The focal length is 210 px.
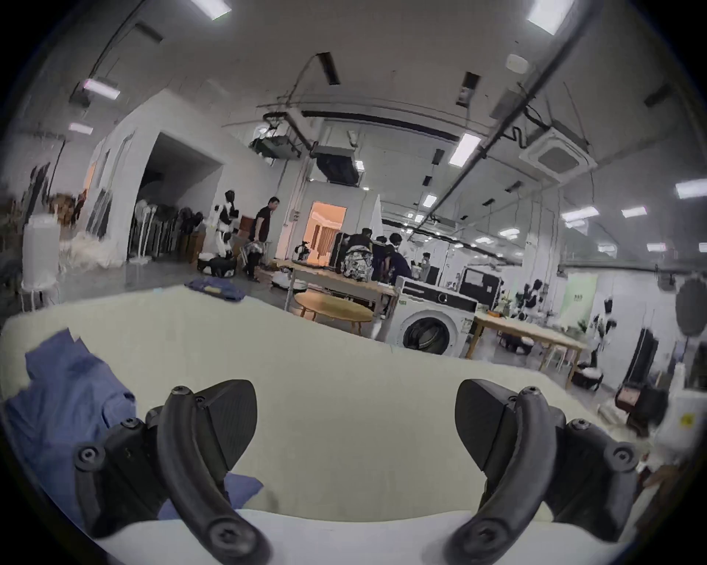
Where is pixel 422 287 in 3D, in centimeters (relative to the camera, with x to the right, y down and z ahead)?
(46.3, 3.2, 138.0)

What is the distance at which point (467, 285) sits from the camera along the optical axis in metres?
3.29

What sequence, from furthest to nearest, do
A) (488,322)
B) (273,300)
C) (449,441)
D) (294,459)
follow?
1. (273,300)
2. (488,322)
3. (449,441)
4. (294,459)

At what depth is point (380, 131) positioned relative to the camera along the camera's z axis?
5.63m

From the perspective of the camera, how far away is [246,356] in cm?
49.2

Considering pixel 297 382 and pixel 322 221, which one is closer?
pixel 297 382

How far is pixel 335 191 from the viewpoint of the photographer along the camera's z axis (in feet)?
20.48

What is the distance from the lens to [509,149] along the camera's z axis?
4077 millimetres

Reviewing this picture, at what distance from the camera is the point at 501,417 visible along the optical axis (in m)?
0.07

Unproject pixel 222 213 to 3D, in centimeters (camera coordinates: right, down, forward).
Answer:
(-223.3, -118.5, 299.3)

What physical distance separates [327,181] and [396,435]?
702.8cm

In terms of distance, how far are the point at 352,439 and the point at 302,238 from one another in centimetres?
656.7

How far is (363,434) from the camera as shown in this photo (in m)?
0.36

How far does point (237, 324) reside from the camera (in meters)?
0.65

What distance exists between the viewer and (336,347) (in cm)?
74.7

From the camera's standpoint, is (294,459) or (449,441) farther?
(449,441)

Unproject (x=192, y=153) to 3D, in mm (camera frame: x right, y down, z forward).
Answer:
(-3417, -2751, 3002)

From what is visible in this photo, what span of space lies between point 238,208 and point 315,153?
8.044ft

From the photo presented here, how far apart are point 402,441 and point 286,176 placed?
6659 millimetres

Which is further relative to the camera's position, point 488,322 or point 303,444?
point 488,322

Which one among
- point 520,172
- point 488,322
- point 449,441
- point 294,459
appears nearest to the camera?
point 294,459

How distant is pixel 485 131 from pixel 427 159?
409.6 cm

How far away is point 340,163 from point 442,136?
2723 mm
